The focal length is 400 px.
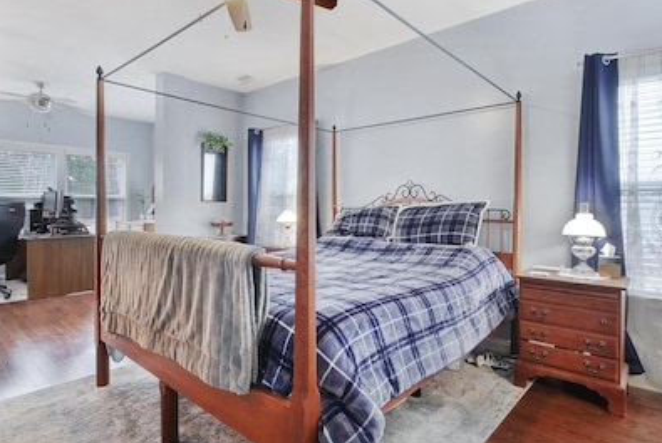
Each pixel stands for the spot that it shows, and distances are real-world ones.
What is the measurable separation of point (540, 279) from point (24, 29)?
4695 mm

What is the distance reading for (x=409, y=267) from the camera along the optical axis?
258 centimetres

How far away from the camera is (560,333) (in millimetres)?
2301

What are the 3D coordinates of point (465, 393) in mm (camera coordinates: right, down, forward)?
(850, 1068, 2421)

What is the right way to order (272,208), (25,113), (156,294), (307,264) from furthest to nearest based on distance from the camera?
(25,113) > (272,208) > (156,294) > (307,264)

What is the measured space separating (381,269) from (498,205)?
1.23 m

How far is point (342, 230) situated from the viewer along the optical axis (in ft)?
11.8

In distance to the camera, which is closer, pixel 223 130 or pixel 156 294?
pixel 156 294

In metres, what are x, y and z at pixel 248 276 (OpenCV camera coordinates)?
(-0.28, 0.20, 1.49)

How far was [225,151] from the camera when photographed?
5.50 metres

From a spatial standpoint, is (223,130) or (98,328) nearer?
(98,328)

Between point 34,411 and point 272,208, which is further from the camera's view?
point 272,208

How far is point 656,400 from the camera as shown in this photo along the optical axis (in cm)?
222

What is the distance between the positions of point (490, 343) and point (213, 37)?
3665 millimetres

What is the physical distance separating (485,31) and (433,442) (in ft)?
9.84

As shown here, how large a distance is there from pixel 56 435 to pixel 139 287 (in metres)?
0.85

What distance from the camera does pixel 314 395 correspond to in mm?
1308

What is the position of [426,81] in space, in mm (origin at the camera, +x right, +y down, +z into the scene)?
(891, -1270, 3541)

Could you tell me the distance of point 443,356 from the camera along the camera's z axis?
6.41ft

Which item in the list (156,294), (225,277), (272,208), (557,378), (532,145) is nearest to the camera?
(225,277)

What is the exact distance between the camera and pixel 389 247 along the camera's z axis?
3.01 metres

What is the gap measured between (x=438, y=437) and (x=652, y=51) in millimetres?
2583

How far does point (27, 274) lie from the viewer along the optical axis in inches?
202
